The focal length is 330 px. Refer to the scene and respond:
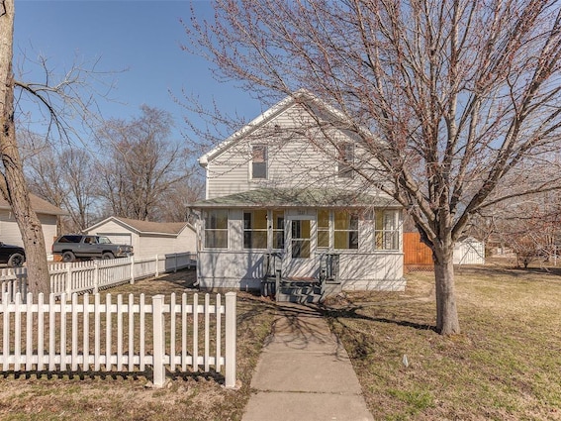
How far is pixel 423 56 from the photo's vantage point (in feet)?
17.6

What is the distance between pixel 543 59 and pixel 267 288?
776 cm

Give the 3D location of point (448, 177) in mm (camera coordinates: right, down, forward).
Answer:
(2614, -509, 5210)

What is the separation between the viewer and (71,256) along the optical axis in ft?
65.9

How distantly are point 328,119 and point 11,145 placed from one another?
615cm

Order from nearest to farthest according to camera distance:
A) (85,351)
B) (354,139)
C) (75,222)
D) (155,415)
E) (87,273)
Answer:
1. (155,415)
2. (85,351)
3. (354,139)
4. (87,273)
5. (75,222)

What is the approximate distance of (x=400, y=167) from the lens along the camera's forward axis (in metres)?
5.02

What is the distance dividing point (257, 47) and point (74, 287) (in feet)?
25.4

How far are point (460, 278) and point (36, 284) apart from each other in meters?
14.2

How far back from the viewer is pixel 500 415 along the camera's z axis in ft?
11.1

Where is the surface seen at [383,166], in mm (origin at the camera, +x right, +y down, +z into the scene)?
(1731, -735, 5608)

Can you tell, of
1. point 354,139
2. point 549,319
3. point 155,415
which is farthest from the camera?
point 549,319

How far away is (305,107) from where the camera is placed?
5.45 metres

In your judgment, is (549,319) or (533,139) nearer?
(533,139)

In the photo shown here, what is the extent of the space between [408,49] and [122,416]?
6044 mm

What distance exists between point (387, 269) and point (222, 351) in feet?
22.5

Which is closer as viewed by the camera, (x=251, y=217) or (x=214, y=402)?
(x=214, y=402)

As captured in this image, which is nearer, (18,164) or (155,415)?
(155,415)

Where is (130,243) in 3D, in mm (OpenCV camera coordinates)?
(-10479, 2271, 22468)

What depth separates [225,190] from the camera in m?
11.6

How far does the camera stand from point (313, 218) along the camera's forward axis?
417 inches

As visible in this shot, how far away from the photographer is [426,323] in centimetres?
663

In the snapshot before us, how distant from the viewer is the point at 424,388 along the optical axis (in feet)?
12.8
